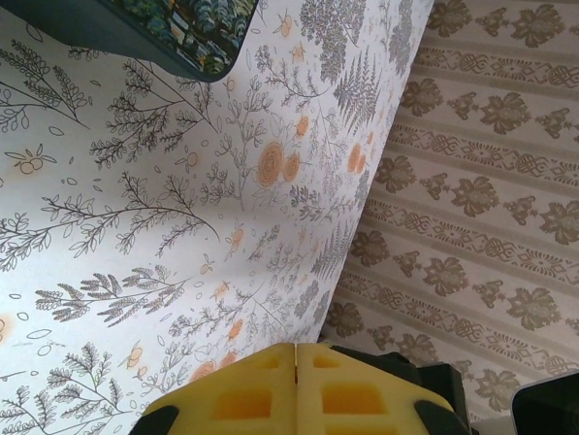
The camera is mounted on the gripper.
Tell me the distance from the viewpoint to pixel (251, 26). In metres, please. Reply in plain English. -> That's 0.243 metres.
Tell me the distance from the viewpoint to pixel (156, 214). In metres, please. Reply in plain English. -> That's 0.223 metres.
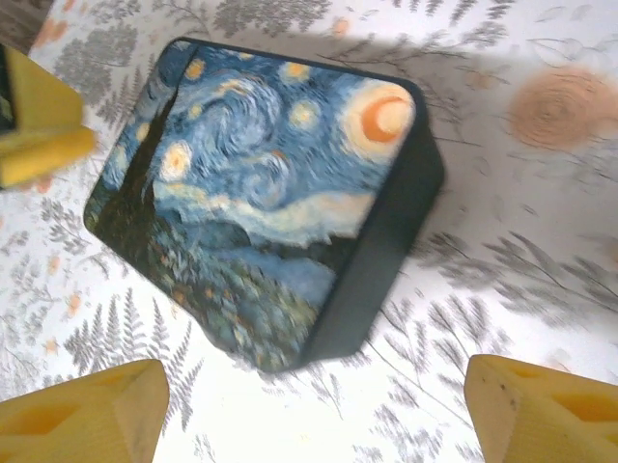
Tell me the distance from the viewpoint to pixel (236, 185). In metres, please. Reply in plain English. -> That's 0.174 metres.
Tell me the distance from the viewpoint to pixel (316, 204). In metres, please. Reply in plain English. -> That's 0.152 metres.
